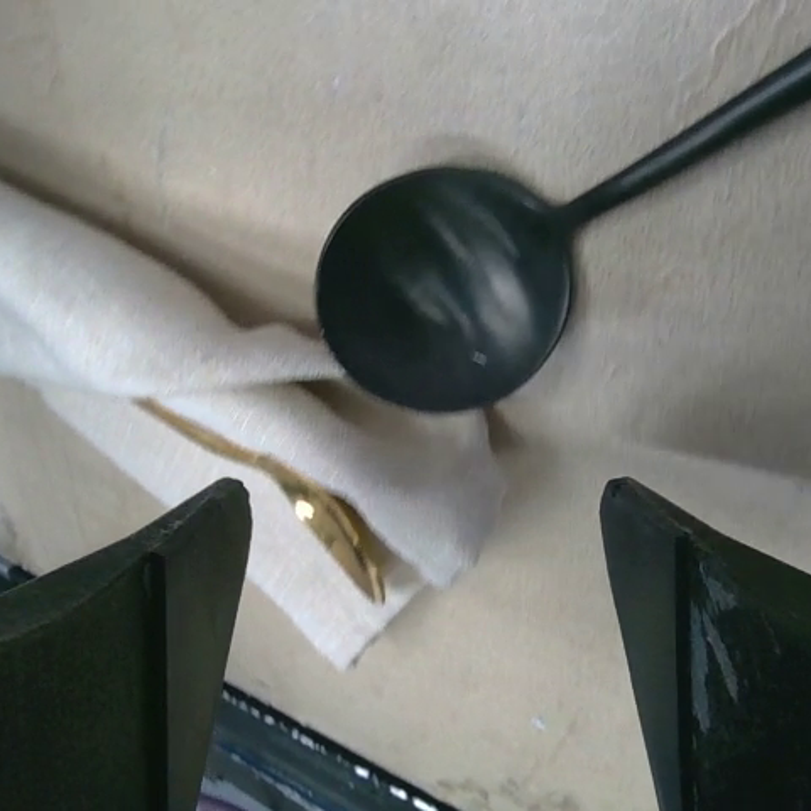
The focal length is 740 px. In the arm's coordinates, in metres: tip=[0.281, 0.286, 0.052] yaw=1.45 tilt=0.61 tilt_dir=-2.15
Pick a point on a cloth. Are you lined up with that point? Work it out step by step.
Cloth: at (68, 313)
Where the gripper would land if lowered straight down: (506, 405)
Gap right in the image: about -0.107 m
Gap up in the image: about 0.010 m
Image right, in the arm's axes = (cos(yaw), sin(yaw)) = (cos(1.45), sin(1.45)) = (0.121, 0.993)
Image up, in the arm's axes = (-sin(yaw), cos(yaw)) = (-0.993, 0.121)
Move = gap right * image right + gap up * image up = -0.107 * (0.121, 0.993) + 0.010 * (-0.993, 0.121) = (-0.023, -0.105) m
Target = tip + move = (0.281, 0.286) + (-0.023, -0.105) = (0.258, 0.181) m
Length of the move = sqrt((-0.023)^2 + (-0.105)^2) = 0.107 m
Lined up (within 0.02 m)? 0.107 >= 0.02, so no
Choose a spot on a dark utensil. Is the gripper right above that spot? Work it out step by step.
Dark utensil: at (446, 262)
Where the gripper would land if lowered straight down: (506, 405)
Gap right in the image: about -0.010 m
Gap up in the image: about 0.038 m
Image right, in the arm's axes = (cos(yaw), sin(yaw)) = (cos(1.45), sin(1.45)) = (0.121, 0.993)
Image up, in the arm's axes = (-sin(yaw), cos(yaw)) = (-0.993, 0.121)
Move = gap right * image right + gap up * image up = -0.010 * (0.121, 0.993) + 0.038 * (-0.993, 0.121) = (-0.039, -0.005) m
Target = tip + move = (0.281, 0.286) + (-0.039, -0.005) = (0.242, 0.281) m
Length of the move = sqrt((-0.039)^2 + (-0.005)^2) = 0.039 m
Lined up (within 0.02 m)? 0.039 >= 0.02, so no
